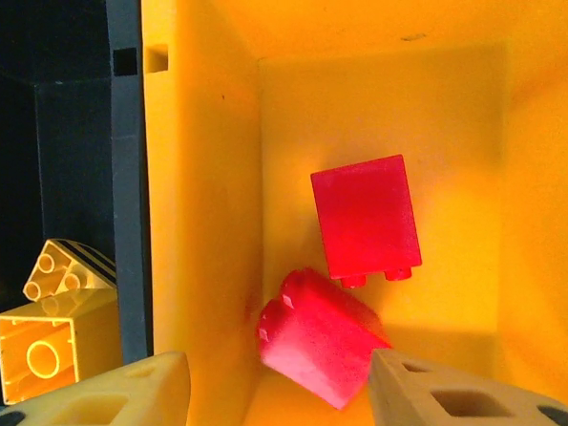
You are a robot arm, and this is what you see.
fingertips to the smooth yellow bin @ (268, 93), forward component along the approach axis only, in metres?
0.106m or so.

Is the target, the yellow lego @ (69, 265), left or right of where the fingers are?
Left, as far as I can tell.

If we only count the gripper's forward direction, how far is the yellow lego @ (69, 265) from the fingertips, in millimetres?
It's 83mm.

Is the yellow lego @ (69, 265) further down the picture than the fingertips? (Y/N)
N.

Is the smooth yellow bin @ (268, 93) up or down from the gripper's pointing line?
You'd move up.

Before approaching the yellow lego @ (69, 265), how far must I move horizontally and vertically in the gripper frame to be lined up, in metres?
It's 0.098m to the left and 0.020m down in the gripper's frame.

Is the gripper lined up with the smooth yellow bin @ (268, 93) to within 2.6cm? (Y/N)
N

